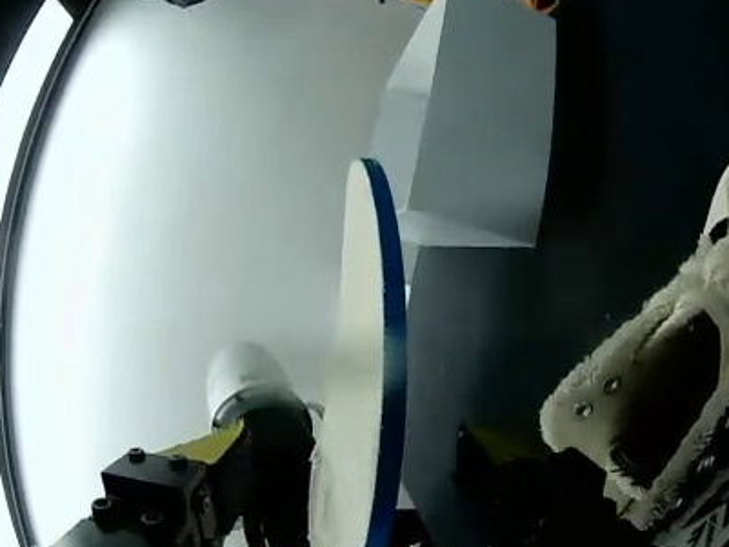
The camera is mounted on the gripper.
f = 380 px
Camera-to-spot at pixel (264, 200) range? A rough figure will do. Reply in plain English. 5 ft from the camera.
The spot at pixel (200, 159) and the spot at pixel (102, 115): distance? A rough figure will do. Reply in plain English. Somewhere around 2 ft.
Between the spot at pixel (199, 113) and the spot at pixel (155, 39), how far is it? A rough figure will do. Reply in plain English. Straight line: 2 ft.
